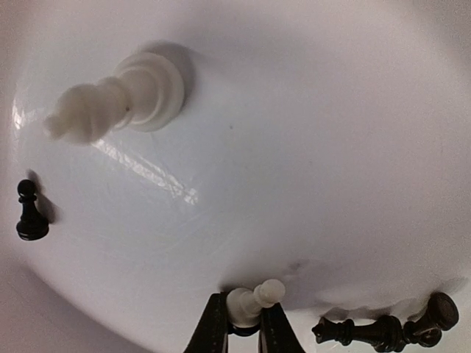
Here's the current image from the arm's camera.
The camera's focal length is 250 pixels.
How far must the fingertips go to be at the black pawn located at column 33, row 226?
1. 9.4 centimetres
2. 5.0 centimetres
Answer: 1
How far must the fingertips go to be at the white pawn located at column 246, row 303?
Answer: 1.6 centimetres.
